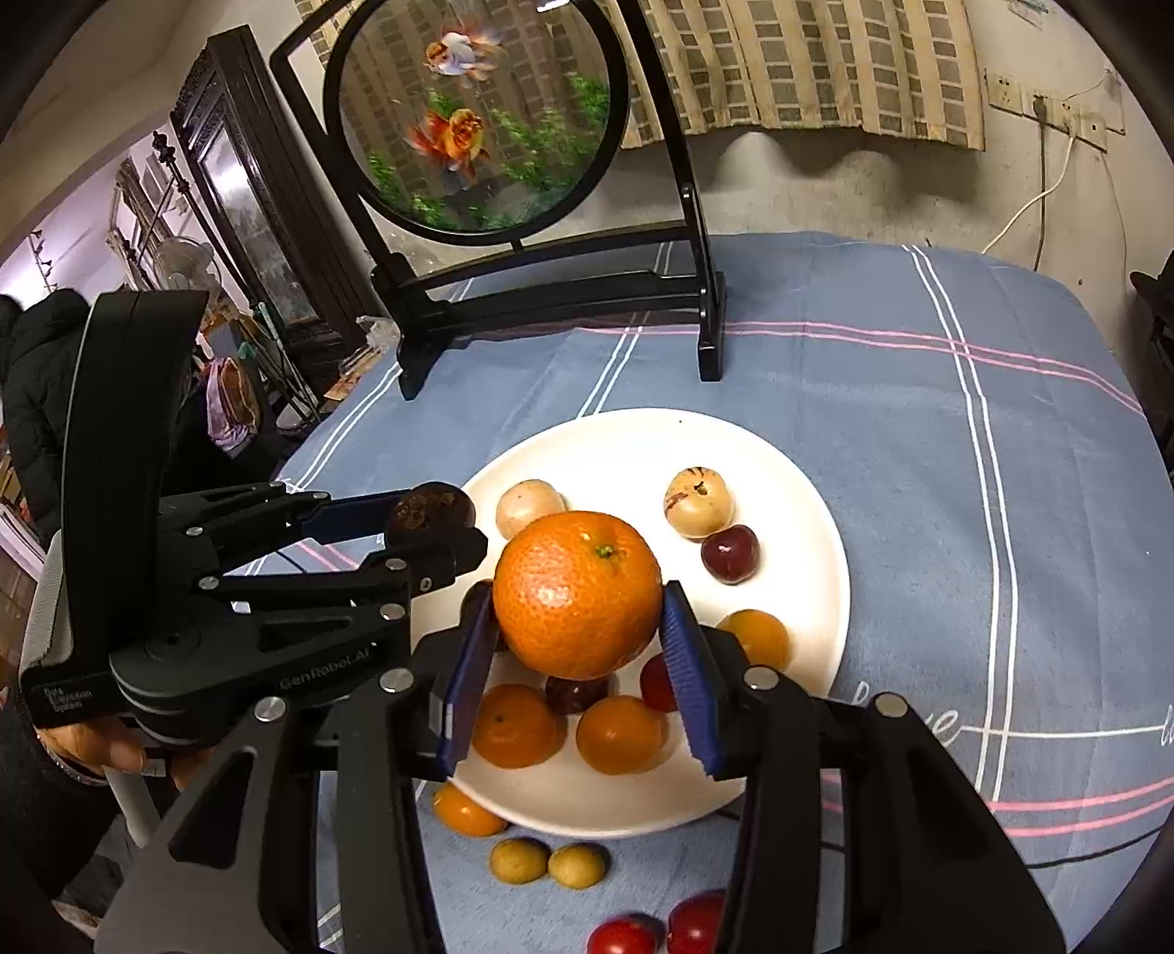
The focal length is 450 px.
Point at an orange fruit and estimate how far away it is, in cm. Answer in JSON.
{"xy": [577, 581], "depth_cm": 10.2}
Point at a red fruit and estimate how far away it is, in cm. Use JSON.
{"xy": [654, 677], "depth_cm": 19.1}
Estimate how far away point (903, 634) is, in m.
0.179
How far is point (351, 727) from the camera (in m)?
0.057
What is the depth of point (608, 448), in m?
0.305
